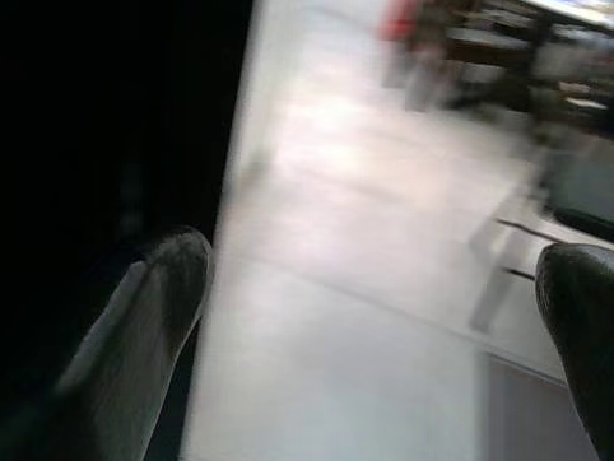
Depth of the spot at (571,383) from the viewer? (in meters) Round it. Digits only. 0.09
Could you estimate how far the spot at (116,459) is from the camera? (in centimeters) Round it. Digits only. 7
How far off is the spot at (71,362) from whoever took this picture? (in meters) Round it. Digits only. 0.06
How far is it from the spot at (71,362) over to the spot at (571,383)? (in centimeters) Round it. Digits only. 8
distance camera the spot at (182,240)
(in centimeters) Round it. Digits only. 9
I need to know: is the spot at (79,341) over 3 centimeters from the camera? Yes
